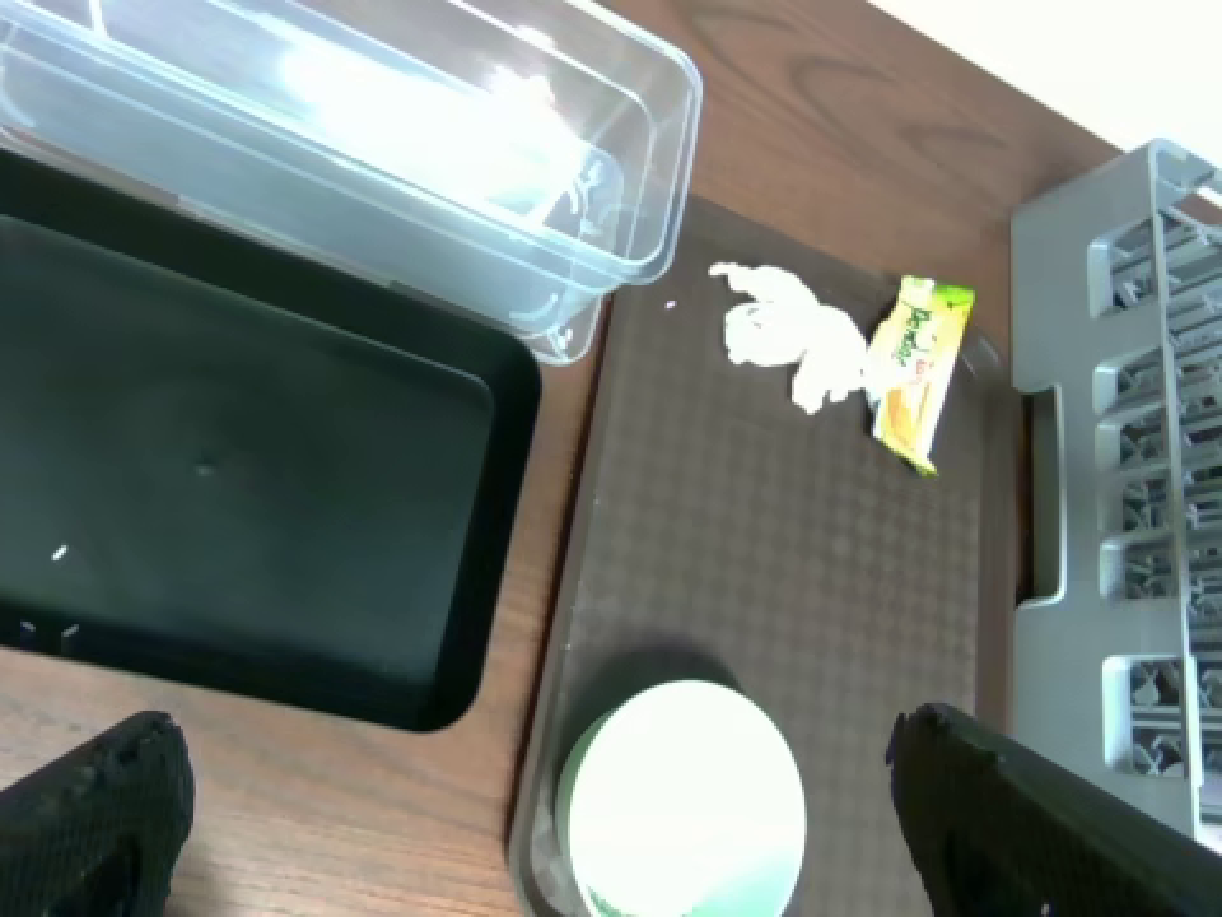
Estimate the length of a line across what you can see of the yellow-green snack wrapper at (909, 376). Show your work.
Physical size ≈ 11.4 cm
Edges: (893, 449), (932, 280)
Apparent size = √((932 − 893)² + (449 − 280)²) = 173 px
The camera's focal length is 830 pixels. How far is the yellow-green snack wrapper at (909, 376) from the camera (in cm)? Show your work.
Depth = focal length × physical size ÷ apparent size = 830 × 11.4 ÷ 173 = 54.7 cm
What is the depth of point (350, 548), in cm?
38.0
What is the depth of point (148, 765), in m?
0.086
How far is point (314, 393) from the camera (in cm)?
39.1
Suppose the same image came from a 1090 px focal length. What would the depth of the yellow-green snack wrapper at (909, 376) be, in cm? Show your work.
Depth = focal length × physical size ÷ apparent size = 1090 × 11.4 ÷ 173 = 71.8 cm
